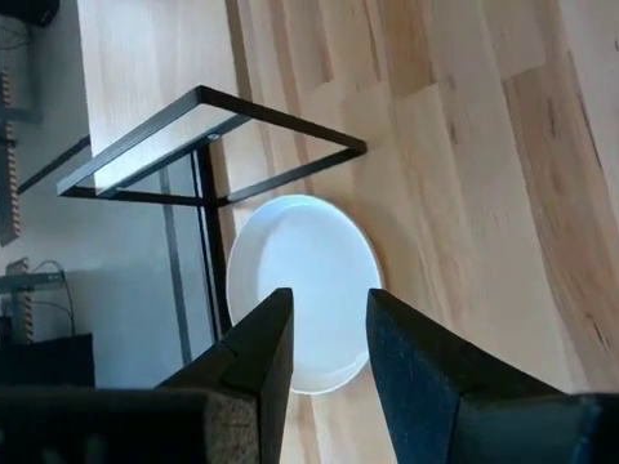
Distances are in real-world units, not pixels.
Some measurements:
the point at (27, 373) / the point at (161, 374) distance: 84 centimetres
the point at (334, 83) / the point at (448, 65) distance: 11 centimetres
the point at (252, 166) / the point at (32, 337) distance: 331 centimetres
